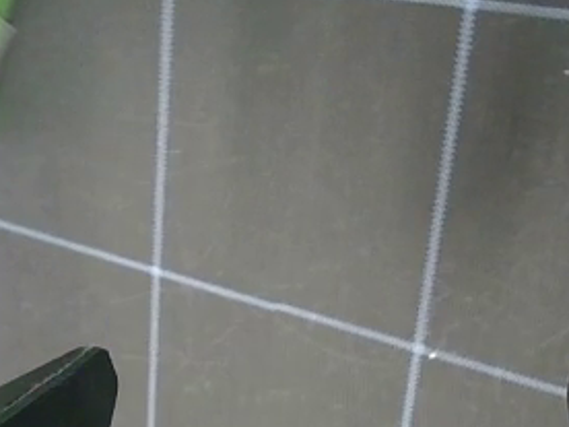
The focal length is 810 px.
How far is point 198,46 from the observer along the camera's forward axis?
286 millimetres

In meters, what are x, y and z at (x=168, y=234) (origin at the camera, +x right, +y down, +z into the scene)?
(-0.043, 0.008, 0.308)

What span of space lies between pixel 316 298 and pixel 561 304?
0.084 metres

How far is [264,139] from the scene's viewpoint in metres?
0.279

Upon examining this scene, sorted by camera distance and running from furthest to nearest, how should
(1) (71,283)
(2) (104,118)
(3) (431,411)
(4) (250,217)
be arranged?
1. (1) (71,283)
2. (2) (104,118)
3. (4) (250,217)
4. (3) (431,411)

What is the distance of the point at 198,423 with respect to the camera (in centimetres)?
31.8

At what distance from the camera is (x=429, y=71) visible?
0.798 feet

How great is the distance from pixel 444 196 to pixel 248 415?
4.63 inches

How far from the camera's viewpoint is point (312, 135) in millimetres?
268

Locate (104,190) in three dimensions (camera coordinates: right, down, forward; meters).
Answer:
(-0.069, -0.008, 0.321)

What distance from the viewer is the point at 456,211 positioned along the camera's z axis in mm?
246

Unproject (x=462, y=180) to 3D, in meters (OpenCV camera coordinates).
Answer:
(0.054, -0.010, 0.243)

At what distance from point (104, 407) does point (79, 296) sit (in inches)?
7.96

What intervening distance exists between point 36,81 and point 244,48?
9.9cm

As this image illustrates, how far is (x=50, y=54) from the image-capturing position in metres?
0.323

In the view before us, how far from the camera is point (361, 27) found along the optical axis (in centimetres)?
25.3

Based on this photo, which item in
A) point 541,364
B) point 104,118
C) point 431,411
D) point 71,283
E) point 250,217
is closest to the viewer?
point 541,364

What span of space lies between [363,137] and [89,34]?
118mm

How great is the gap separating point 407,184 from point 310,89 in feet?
0.147

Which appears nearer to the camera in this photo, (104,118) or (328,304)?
(328,304)

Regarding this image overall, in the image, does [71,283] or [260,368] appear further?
[71,283]

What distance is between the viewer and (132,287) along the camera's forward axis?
0.323m
